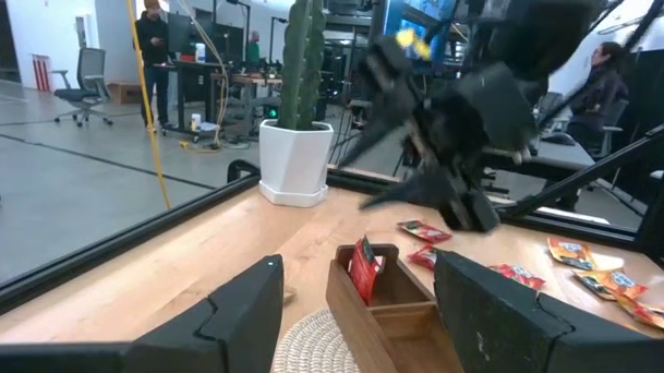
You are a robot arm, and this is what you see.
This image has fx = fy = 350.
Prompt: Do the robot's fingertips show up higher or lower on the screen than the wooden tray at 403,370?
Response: higher

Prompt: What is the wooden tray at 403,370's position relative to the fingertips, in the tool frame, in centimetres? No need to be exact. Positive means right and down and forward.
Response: 5, 14, 9

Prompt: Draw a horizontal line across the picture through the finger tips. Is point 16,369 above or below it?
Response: below

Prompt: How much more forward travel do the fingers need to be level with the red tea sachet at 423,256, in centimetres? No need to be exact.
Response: 35

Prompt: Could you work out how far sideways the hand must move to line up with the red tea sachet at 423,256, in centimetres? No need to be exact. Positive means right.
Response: 13

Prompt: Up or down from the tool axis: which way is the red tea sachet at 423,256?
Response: down

